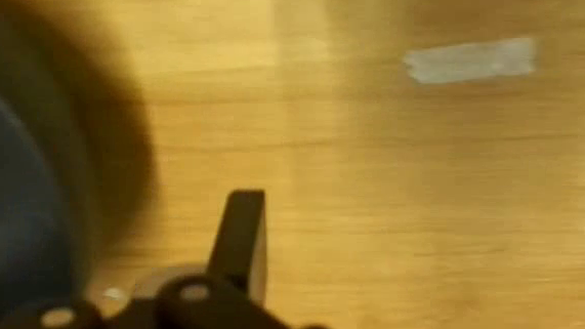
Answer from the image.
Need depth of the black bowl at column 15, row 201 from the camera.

306 millimeters

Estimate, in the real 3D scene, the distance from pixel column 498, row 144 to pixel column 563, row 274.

60 millimeters

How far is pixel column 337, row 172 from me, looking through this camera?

276 millimeters

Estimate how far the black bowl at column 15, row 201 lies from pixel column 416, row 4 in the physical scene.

177 millimeters

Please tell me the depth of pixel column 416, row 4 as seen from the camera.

239 millimeters

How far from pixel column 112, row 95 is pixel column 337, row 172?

87 millimeters

